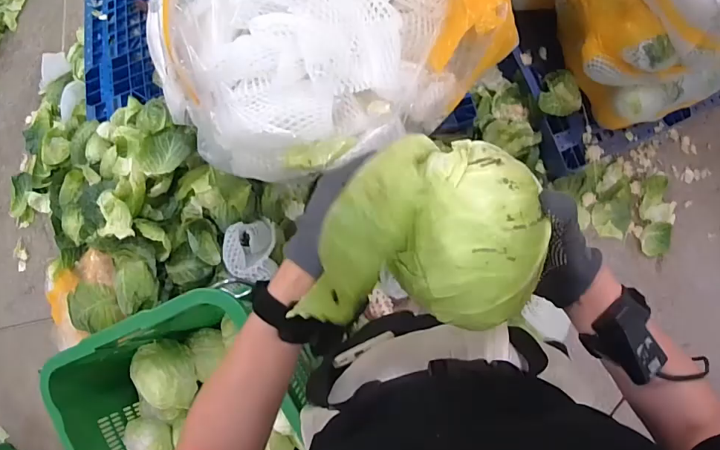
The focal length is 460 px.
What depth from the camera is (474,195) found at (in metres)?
0.278

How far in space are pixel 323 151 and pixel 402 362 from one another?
1.334ft

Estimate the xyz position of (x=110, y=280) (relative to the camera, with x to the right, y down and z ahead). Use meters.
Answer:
(-0.702, 0.176, 1.151)

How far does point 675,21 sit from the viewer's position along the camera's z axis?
711 mm

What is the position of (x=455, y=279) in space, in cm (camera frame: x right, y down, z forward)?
(5.7, 3.3, 27.0)

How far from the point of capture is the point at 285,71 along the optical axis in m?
0.669

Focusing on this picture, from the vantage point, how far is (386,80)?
0.674 meters

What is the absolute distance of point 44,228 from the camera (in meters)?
1.460

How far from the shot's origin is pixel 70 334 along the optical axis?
1.083 m

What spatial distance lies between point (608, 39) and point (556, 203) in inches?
34.60

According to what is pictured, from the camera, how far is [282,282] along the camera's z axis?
35.9 cm

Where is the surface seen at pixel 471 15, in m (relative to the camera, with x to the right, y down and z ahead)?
(0.174, -0.326, 0.646)

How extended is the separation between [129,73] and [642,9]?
1.519 metres

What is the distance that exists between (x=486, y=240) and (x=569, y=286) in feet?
0.422

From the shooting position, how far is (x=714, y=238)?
4.577 feet

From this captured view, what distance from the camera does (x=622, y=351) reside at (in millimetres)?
292
